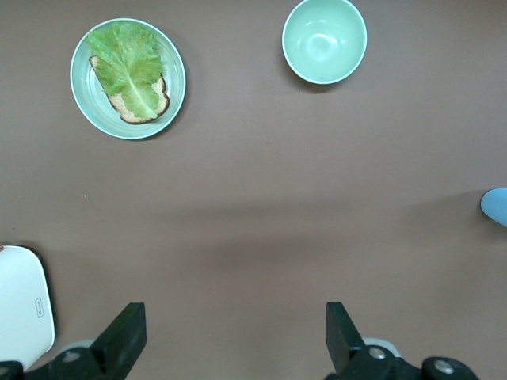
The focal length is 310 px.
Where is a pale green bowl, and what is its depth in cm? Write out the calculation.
Position in the image: (325, 31)
Endpoints: (282, 42), (366, 42)
Apparent span = 366 − 282 = 84 px
Physical span ≈ 13.4 cm
Distance from the camera = focal length × physical span / apparent span = 310 × 13.4 / 84 = 49.5 cm
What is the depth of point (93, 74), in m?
0.533
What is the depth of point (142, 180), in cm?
57.8
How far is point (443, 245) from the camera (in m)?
0.594
